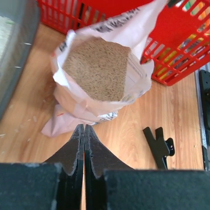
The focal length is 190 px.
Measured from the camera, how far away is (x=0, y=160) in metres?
0.289

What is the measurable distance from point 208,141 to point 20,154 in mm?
419

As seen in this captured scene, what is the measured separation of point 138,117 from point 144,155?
0.276 ft

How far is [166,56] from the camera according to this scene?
424 millimetres

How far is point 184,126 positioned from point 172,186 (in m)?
0.471

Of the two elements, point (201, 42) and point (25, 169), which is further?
point (201, 42)

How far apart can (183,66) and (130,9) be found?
6.82 inches

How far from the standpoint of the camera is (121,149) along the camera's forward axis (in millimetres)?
378

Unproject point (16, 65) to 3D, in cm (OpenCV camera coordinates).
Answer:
(-14.8, -6.7, 30.5)

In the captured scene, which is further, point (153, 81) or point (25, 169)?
point (153, 81)

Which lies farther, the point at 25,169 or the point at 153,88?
the point at 153,88

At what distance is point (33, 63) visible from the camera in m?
0.402

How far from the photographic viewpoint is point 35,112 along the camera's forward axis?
35.0cm

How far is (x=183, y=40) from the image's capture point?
1.243 ft

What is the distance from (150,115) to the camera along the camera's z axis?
447mm

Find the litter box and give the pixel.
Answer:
(9, 83)

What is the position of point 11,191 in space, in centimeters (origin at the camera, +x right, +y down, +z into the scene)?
(-1.5, 1.4, 2.9)
